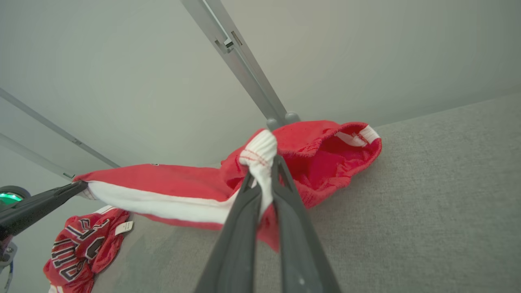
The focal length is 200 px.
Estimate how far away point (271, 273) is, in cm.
20.3
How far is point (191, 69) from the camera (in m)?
0.553
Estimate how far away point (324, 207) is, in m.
0.221
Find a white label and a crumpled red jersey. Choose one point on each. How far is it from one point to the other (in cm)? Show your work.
White label: at (124, 227), depth: about 39.9 cm
Crumpled red jersey: at (81, 248), depth: about 35.8 cm
Gap across the image: about 6.2 cm
Depth gap = 39.9 - 35.8 = 4.1 cm
Total distance = sqrt(gap across the image^2 + depth gap^2) = sqrt(6.2^2 + 4.1^2) = 7.4 cm
